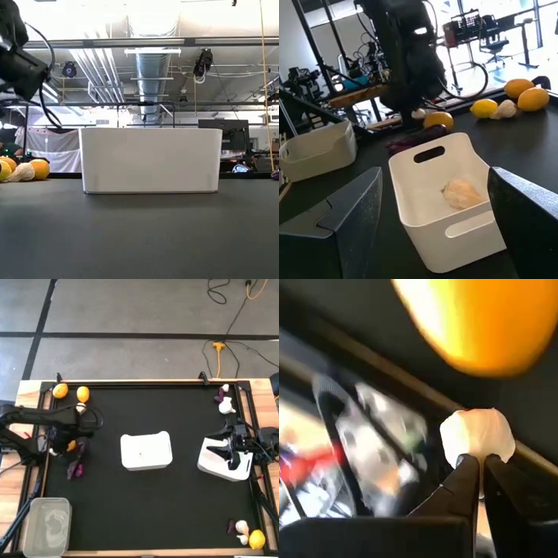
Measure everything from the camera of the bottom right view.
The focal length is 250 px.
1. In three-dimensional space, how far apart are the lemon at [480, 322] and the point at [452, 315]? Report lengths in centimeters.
0.9 centimeters.
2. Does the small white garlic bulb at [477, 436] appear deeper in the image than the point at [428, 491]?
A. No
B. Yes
A.
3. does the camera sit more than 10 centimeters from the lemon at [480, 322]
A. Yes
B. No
B.
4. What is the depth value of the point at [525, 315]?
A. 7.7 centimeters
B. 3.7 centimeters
A.
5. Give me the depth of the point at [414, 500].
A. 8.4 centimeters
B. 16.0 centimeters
B.
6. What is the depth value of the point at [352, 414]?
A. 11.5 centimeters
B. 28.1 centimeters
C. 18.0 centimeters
C.
